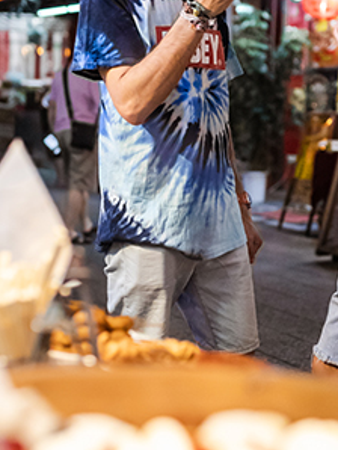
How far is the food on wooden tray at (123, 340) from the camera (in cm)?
128.3
